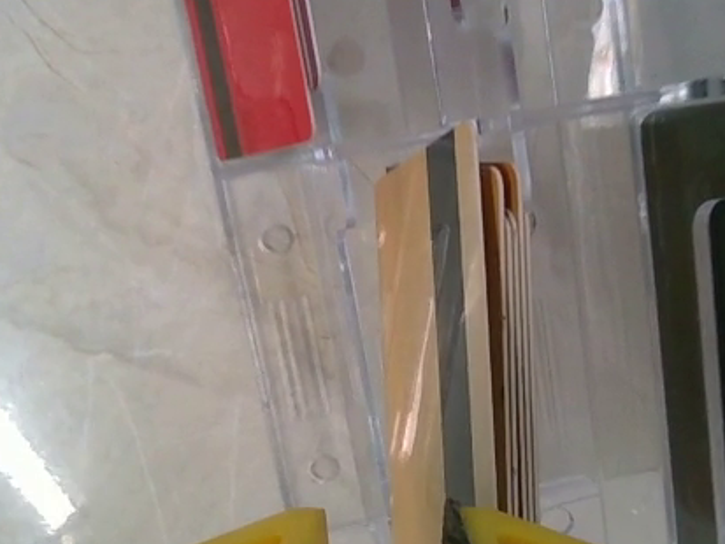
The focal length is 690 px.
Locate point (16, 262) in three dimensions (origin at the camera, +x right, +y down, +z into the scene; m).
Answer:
(-0.084, -0.002, 0.170)

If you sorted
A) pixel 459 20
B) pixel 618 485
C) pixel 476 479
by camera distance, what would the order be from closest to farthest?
pixel 476 479 < pixel 459 20 < pixel 618 485

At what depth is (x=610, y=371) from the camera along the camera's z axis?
0.592 ft

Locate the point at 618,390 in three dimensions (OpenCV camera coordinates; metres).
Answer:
(0.068, 0.032, 0.181)

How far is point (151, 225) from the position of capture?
0.170 m

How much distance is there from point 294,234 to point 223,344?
33 mm

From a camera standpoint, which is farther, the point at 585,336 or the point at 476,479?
the point at 585,336

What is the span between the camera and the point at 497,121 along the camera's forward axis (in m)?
0.168

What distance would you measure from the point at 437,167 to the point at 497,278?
1.9cm

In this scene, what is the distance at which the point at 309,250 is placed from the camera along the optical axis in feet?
0.562

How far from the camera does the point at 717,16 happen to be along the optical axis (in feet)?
0.521

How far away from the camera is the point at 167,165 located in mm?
167

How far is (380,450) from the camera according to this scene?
0.593 ft

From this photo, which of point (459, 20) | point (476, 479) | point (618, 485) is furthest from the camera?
point (618, 485)

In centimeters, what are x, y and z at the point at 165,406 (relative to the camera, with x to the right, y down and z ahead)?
(-5.0, 3.4, 17.7)

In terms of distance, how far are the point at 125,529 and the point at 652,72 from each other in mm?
178

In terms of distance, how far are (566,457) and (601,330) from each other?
0.036 metres

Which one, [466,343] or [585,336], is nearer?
[466,343]

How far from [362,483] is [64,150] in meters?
0.112

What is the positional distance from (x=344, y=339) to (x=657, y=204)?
3.34 inches

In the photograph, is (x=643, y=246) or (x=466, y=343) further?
(x=643, y=246)

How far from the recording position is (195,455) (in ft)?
0.590

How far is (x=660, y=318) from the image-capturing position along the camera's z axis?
175mm
